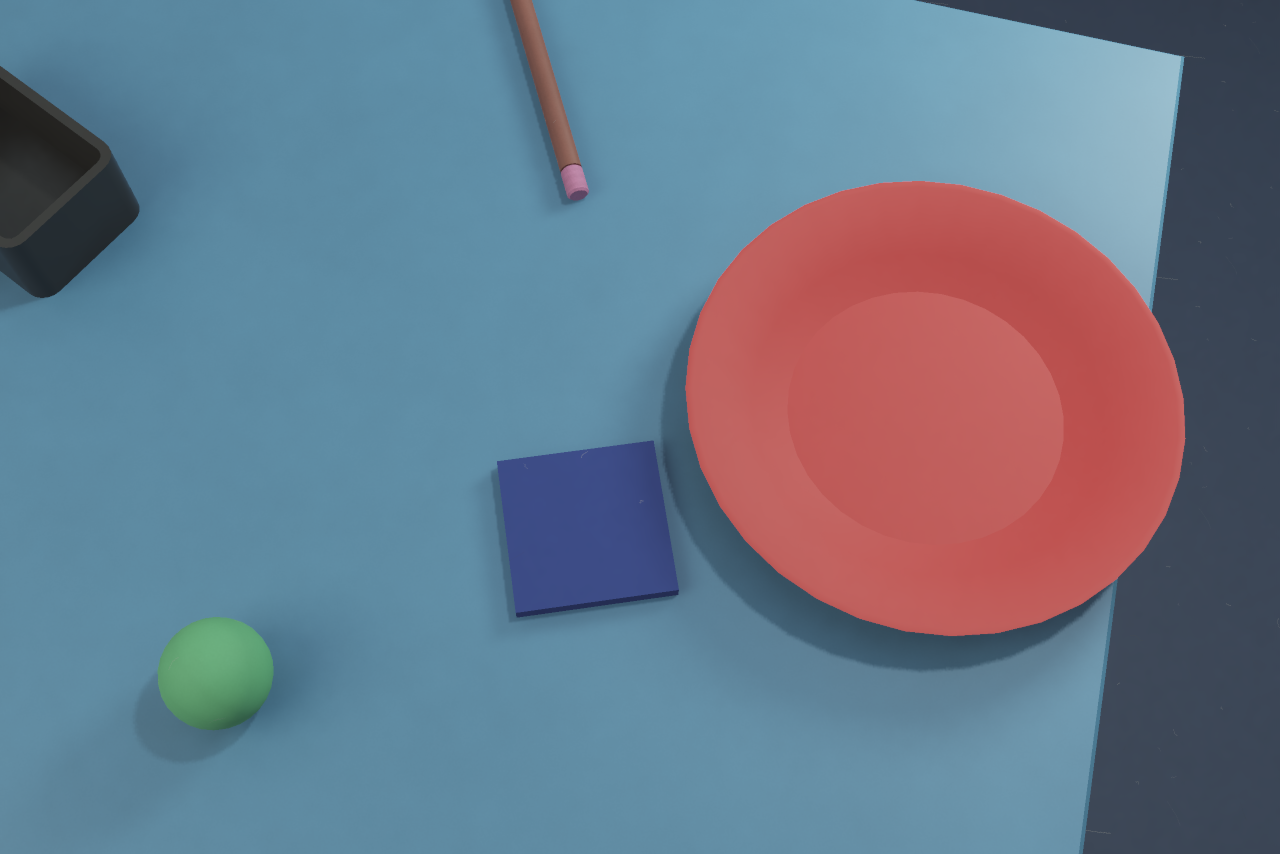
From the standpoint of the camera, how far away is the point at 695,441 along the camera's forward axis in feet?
2.045

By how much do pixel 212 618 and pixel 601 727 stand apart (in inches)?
6.13

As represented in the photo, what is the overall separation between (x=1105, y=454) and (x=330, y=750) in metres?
0.339

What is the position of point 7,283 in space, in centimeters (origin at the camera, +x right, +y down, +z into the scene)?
(-27.9, -6.3, 67.4)

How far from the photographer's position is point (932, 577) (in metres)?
0.617

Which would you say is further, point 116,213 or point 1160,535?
point 1160,535

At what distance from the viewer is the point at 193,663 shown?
1.851ft

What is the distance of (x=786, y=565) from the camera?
0.604m

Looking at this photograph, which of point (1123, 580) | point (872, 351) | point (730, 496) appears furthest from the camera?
point (1123, 580)

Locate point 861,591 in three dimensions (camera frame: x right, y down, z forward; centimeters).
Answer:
(8.8, 6.5, 60.5)

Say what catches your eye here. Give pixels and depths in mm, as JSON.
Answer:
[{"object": "ball", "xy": [215, 673], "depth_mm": 564}]

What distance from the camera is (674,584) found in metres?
0.617

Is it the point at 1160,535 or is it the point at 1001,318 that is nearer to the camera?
the point at 1001,318

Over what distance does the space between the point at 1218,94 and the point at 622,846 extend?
1290 millimetres

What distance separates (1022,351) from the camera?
66.6 cm

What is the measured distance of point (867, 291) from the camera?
2.214 ft

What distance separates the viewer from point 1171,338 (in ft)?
4.863

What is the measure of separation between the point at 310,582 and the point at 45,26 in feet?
1.032
